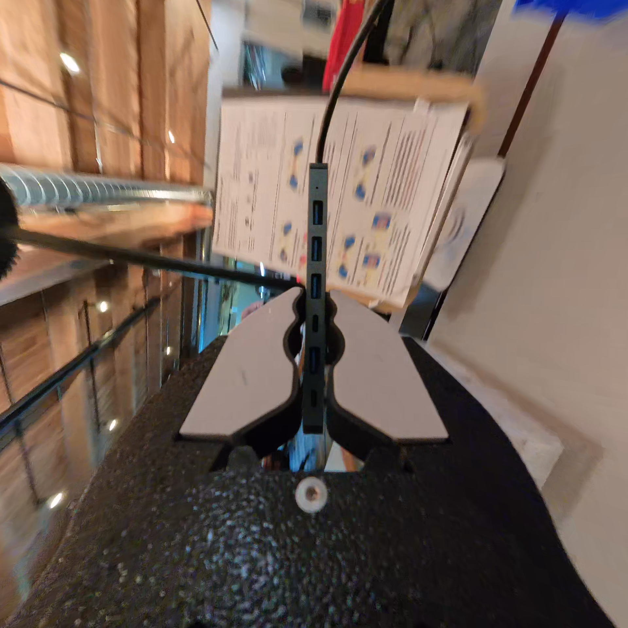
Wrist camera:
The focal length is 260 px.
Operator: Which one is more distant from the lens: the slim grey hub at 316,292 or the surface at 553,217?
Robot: The surface at 553,217.
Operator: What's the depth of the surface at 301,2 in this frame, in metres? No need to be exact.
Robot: That's 4.85 m.
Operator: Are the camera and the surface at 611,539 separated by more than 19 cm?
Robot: yes
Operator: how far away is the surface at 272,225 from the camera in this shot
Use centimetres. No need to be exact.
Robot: Close to 52 cm.
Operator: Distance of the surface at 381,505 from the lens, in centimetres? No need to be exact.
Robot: I'd say 5 cm.
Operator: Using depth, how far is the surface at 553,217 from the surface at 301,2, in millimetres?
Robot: Around 7228 mm, point to point.
